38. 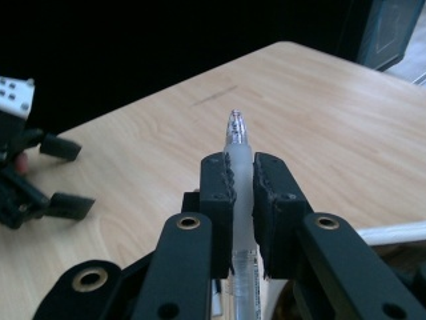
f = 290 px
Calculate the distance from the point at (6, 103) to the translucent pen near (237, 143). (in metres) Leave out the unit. 0.210
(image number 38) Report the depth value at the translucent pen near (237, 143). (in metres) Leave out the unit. 0.111
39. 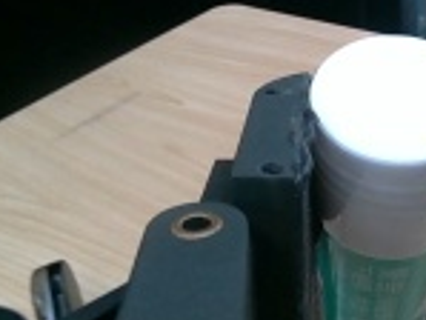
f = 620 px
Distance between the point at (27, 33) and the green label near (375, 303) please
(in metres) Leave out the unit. 1.168
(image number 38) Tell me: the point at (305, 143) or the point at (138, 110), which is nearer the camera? point at (305, 143)
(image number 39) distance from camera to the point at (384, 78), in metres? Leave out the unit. 0.093
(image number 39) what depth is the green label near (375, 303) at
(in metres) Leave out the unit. 0.119
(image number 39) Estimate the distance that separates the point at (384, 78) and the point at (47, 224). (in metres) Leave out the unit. 0.386
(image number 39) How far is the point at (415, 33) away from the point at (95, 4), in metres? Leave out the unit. 0.856
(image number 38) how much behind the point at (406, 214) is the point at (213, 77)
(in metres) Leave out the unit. 0.218
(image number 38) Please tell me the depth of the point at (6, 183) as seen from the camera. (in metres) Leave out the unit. 0.237
